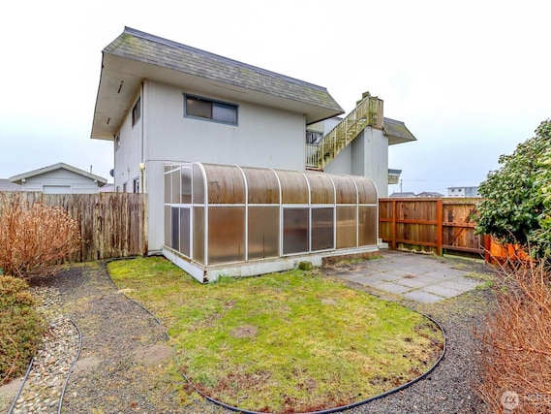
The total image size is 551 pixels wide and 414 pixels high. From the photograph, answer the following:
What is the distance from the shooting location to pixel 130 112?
1130 cm

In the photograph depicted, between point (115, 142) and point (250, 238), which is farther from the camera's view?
point (115, 142)

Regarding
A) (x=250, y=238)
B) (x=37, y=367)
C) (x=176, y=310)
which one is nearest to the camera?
(x=37, y=367)

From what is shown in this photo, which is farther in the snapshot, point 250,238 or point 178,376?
point 250,238

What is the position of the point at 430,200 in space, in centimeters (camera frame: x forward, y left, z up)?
(1007, -556, 24)

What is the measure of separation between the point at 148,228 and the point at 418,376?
26.7 feet

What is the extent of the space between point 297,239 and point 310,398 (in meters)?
5.19

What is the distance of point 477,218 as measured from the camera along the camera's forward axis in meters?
6.78

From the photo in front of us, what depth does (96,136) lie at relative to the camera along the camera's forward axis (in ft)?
53.3

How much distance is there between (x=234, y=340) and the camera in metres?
3.62

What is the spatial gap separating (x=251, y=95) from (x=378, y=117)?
7141 millimetres

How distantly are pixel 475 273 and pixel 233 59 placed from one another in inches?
396

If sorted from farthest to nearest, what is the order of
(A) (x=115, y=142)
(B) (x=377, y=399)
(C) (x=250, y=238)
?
(A) (x=115, y=142) > (C) (x=250, y=238) > (B) (x=377, y=399)

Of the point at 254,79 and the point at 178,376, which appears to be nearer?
the point at 178,376

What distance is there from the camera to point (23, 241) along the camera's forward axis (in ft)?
18.9

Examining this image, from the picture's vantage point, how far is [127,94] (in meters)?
10.0

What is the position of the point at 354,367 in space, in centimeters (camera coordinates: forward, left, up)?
(302, -85, -172)

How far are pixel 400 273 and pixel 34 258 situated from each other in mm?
8402

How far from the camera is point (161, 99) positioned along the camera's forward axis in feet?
29.0

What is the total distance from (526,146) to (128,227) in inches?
410

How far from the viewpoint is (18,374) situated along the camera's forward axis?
2.95m

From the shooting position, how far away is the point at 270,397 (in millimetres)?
2567

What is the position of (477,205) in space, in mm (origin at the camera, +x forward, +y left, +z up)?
(6744, -4878, 46)
